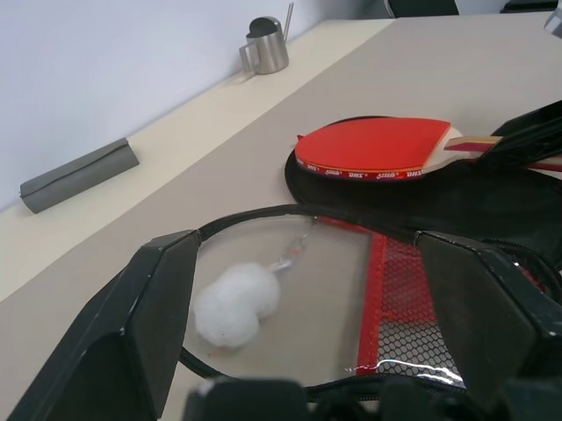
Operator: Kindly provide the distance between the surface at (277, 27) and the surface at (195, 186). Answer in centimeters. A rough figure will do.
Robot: They're about 41 cm apart.
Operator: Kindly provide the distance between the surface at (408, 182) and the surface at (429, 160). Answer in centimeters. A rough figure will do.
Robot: They're about 3 cm apart.
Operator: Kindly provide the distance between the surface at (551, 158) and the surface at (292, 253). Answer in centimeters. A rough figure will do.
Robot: They're about 21 cm apart.
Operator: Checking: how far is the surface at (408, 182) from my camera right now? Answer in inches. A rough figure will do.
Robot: It's roughly 12 in from the lens.
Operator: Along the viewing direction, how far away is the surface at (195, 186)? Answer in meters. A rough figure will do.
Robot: 0.42 m.
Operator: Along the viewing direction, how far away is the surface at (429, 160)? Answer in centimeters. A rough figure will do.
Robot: The depth is 29 cm.
